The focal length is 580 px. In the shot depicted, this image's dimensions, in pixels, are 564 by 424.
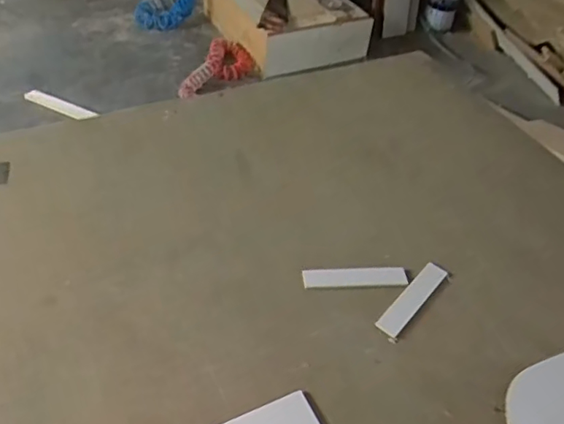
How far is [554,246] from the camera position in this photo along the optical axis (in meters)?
0.904

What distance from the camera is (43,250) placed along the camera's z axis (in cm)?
81.7

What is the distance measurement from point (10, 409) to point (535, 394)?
65.4 centimetres

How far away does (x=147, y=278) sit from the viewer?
789 mm

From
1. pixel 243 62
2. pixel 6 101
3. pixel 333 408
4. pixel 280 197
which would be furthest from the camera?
pixel 243 62

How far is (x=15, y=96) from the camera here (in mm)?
2290

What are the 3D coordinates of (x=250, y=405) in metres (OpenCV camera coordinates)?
(-0.037, 0.227, 0.681)

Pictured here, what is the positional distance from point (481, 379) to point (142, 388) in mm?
420

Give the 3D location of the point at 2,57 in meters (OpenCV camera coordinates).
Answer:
(-1.168, -0.645, 2.437)

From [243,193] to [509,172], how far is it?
47.1 cm

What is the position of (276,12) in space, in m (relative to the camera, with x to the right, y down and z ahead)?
(-0.022, -0.864, 2.516)

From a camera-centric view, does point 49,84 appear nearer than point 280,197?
No

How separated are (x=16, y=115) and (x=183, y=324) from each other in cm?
183.4

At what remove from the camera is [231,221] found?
0.900 meters

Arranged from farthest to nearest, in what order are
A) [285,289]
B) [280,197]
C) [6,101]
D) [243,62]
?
1. [243,62]
2. [6,101]
3. [280,197]
4. [285,289]

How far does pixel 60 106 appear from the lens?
224.7 cm

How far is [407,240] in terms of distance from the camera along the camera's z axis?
923 mm

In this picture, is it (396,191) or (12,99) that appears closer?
(396,191)

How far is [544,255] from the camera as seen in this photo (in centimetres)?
90.5

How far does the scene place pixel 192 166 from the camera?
3.153 ft

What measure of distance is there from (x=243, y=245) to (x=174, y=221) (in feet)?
0.369

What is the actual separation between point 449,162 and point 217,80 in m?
1.690

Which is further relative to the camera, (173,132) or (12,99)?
(12,99)
